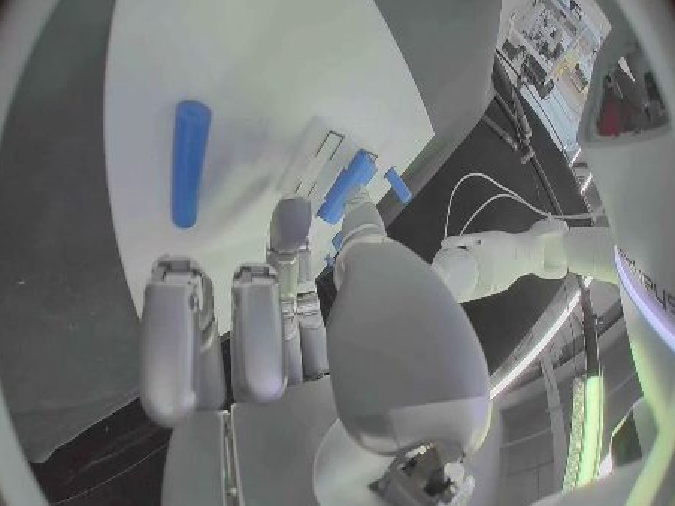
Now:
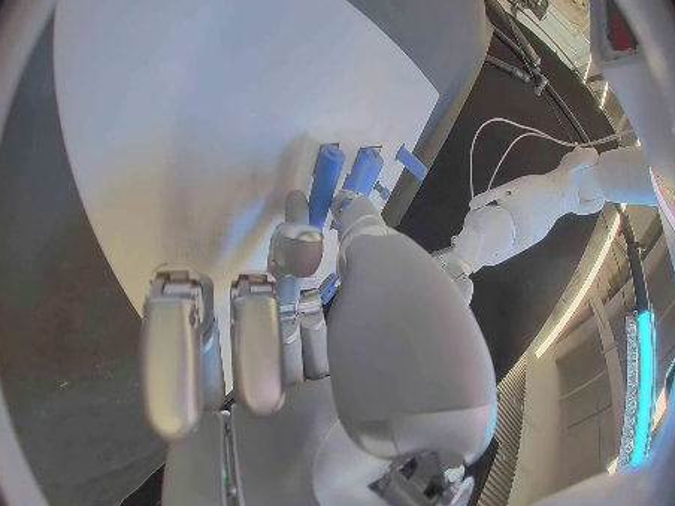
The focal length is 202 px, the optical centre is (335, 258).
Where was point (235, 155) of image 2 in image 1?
[255, 105]
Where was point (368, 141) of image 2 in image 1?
[367, 146]
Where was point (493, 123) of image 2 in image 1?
[476, 177]
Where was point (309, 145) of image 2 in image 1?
[318, 127]
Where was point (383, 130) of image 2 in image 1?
[381, 142]
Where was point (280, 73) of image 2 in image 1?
[314, 51]
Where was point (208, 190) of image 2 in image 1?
[222, 125]
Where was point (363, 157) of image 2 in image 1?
[361, 159]
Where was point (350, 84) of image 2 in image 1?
[365, 89]
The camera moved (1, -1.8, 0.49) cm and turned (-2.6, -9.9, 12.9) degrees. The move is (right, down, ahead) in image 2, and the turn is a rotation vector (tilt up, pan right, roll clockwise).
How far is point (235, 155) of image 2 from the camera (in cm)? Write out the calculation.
In image 1: (255, 105)
Lens distortion: too large to triangulate
Estimated depth ~ 8.7 cm
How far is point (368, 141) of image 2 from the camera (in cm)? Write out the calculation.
In image 1: (367, 146)
Lens distortion: too large to triangulate
Estimated depth ~ 17.8 cm
